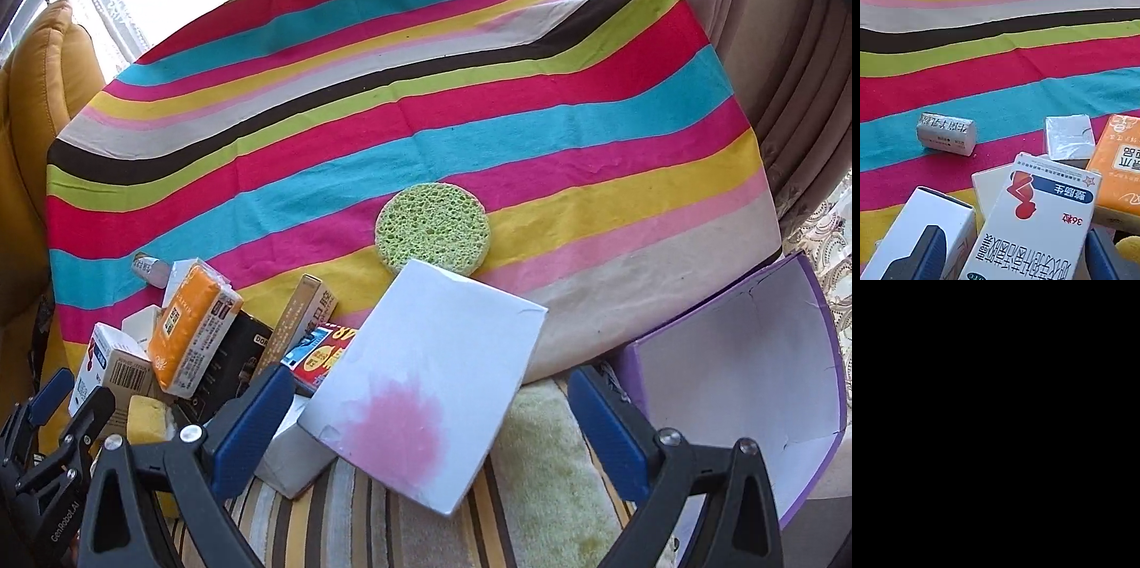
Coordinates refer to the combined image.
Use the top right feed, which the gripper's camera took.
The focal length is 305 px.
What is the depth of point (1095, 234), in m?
0.108
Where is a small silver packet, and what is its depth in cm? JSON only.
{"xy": [947, 135], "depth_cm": 23.0}
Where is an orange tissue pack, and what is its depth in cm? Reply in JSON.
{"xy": [1135, 172], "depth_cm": 15.6}
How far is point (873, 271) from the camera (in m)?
0.125
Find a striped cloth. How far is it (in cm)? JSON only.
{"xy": [1020, 48], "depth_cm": 34.1}
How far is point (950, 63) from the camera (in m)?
0.330
